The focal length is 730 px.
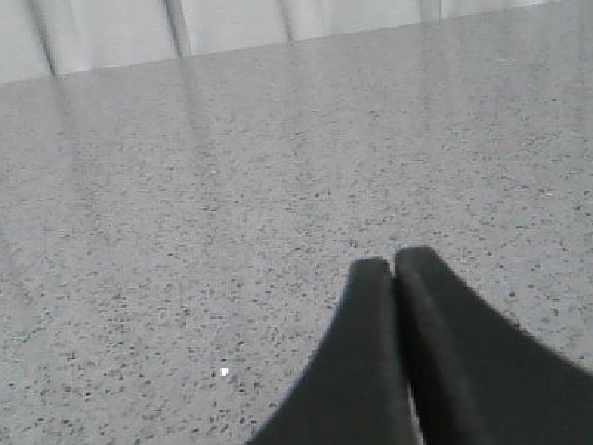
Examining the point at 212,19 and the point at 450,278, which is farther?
the point at 212,19

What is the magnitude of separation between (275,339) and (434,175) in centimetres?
17.0

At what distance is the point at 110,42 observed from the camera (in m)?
0.709

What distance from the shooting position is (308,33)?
0.703 metres

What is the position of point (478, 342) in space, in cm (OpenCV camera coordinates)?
(2.0, 1.3, 8.2)

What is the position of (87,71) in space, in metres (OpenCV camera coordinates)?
(-0.209, -0.152, 0.727)

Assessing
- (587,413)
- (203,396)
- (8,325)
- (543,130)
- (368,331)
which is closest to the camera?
(587,413)

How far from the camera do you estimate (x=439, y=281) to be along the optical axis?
0.100 meters

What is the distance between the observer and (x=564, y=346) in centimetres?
29.3

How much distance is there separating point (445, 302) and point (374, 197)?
0.337 meters

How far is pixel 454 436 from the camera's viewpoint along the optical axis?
7.4cm

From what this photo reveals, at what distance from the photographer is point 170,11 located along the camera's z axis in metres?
0.691

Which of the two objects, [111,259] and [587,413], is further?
[111,259]

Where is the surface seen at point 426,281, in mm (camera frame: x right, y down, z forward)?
(18, 8, 100)

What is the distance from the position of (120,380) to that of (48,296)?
9.0 cm

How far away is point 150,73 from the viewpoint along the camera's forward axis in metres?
0.710

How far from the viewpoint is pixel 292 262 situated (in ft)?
1.237

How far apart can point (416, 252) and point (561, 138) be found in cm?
37.8

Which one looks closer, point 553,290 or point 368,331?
point 368,331

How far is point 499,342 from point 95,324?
0.977 ft

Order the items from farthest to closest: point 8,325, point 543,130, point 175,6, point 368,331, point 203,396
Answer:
point 175,6, point 543,130, point 8,325, point 203,396, point 368,331

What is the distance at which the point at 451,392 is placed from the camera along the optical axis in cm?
7.6
